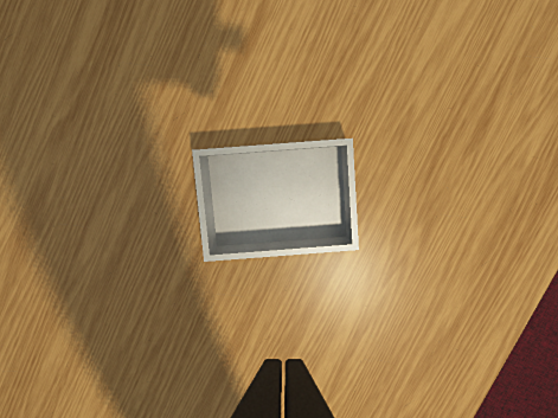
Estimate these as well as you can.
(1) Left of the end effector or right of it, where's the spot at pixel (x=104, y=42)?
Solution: left
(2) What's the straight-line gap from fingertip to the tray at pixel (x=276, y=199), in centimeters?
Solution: 25.6 centimeters
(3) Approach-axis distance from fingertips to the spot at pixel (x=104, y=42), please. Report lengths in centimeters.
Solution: 26.7 centimeters
